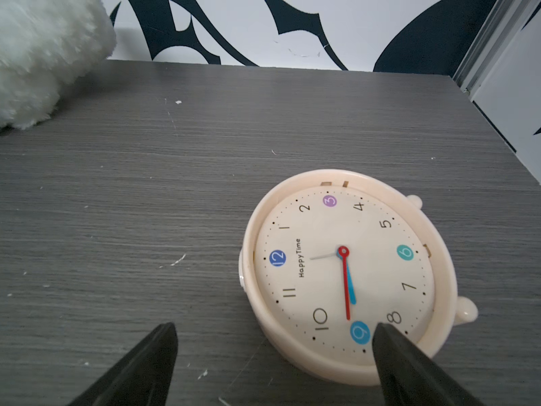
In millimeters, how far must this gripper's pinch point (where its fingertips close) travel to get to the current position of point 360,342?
39

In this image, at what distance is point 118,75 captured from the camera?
37.4cm

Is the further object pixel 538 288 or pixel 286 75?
pixel 286 75

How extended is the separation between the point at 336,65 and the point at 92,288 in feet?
1.38

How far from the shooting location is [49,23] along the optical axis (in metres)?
0.22

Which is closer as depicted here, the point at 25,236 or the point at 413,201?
the point at 413,201

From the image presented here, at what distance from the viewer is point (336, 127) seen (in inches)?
10.42

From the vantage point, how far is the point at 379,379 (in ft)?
0.30

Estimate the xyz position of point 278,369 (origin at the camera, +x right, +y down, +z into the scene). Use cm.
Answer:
(0.5, 8.8, 12.8)

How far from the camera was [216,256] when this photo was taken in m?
0.17

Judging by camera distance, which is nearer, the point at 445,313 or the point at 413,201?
the point at 445,313

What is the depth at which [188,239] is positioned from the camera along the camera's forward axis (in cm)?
17.8

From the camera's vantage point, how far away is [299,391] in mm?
121

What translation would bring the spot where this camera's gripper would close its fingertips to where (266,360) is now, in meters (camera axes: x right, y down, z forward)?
(-0.008, 0.033, 0.036)

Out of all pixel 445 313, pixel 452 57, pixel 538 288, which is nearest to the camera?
pixel 445 313

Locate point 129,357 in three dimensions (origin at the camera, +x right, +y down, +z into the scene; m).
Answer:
(-0.043, 0.044, 0.072)

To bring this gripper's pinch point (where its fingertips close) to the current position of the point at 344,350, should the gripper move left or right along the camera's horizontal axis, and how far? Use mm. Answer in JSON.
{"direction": "right", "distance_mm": 29}

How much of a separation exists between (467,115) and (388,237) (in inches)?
10.42

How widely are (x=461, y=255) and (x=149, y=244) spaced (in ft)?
0.77

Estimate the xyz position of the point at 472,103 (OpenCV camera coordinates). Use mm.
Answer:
(315, -145, 338)

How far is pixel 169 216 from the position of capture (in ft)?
0.63

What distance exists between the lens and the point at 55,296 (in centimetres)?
15.6

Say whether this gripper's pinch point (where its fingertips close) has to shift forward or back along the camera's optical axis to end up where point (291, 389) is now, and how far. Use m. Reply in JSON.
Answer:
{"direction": "forward", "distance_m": 0.027}

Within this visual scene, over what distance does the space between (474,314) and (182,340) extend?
160 millimetres

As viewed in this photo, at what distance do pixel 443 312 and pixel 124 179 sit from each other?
0.845ft

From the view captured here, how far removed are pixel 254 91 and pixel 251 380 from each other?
1.040 feet

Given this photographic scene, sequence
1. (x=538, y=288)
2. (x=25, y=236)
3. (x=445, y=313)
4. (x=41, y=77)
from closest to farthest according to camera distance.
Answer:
(x=445, y=313)
(x=538, y=288)
(x=25, y=236)
(x=41, y=77)
